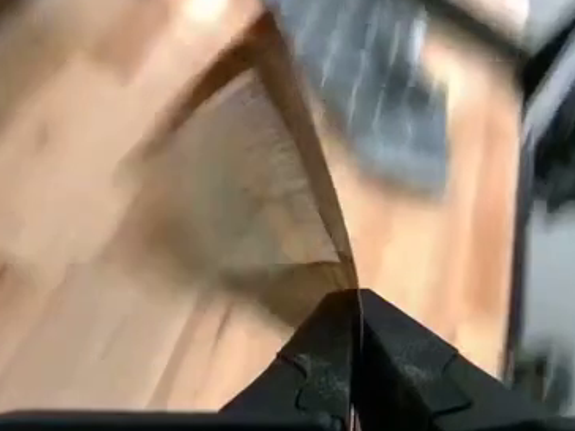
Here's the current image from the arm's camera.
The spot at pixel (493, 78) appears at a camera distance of 67.8 cm.
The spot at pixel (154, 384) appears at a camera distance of 34.0 cm.
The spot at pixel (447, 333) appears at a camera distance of 45.3 cm.
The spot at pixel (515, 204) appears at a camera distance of 57.4 cm.
